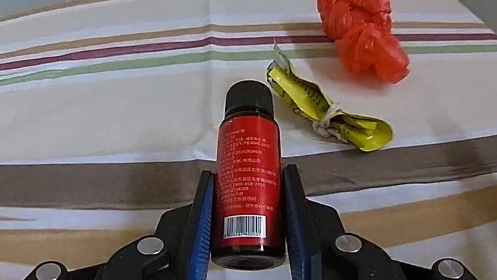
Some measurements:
What width must the gripper clear to close on the small red bottle at x=247, y=168 in mm? Roughly is fine. Leave out the unit. 22
Need the closer of the striped tablecloth at x=22, y=146 and the small red bottle at x=247, y=168 to the camera. small red bottle
Give me the range from the camera to the crumpled yellow wrapper at x=327, y=112. In mm, please. Roughly is fine. Leave out the unit. 191
The crumpled orange plastic bag at x=363, y=37 — depth in mm? Roughly is fine. Leave out the unit. 218
